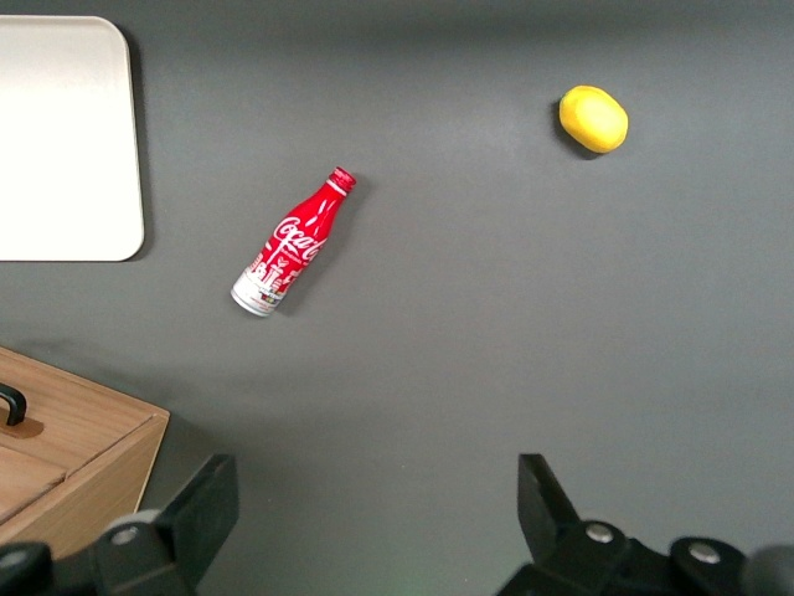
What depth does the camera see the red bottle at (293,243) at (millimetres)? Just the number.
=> 536
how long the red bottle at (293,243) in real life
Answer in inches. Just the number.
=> 7.8
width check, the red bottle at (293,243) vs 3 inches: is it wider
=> no
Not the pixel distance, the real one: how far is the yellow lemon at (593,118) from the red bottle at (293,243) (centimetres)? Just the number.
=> 36.0
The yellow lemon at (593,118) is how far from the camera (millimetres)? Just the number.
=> 524
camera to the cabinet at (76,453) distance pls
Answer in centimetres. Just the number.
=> 47.0
